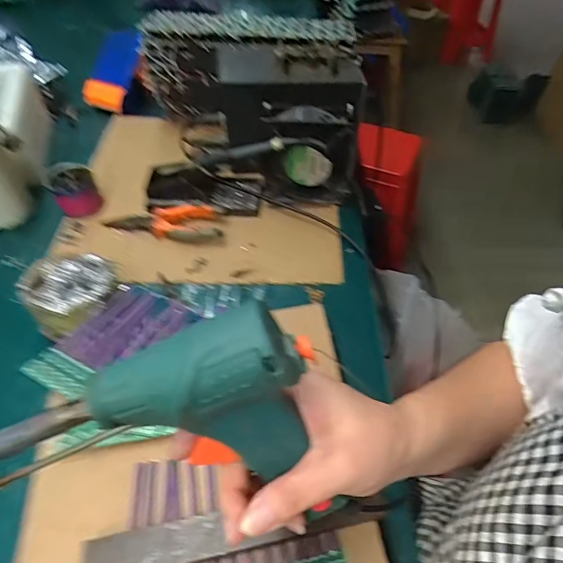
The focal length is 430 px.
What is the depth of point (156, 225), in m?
0.54
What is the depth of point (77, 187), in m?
0.54
